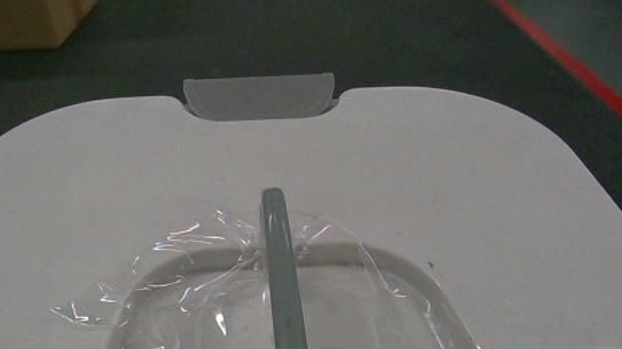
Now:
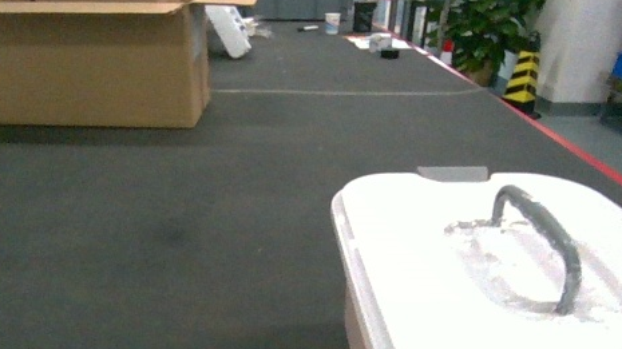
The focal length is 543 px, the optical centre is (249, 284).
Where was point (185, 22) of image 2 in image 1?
out of view
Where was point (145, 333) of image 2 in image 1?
out of view
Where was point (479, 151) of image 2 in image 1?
[426, 63]
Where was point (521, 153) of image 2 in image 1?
[481, 62]
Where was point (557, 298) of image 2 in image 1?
out of view
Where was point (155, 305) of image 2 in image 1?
out of view
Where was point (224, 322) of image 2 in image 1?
out of view
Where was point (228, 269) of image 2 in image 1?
hidden
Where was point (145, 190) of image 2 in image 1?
out of view
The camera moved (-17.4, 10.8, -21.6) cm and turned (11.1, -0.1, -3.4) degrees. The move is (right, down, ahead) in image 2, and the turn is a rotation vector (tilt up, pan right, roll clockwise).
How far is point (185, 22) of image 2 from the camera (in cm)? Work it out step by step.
Same point in image 1: out of view, so can't triangulate
Depth ≈ 105.3 cm
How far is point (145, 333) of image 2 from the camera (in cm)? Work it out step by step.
Same point in image 1: out of view, so can't triangulate
Depth ≈ 55.5 cm
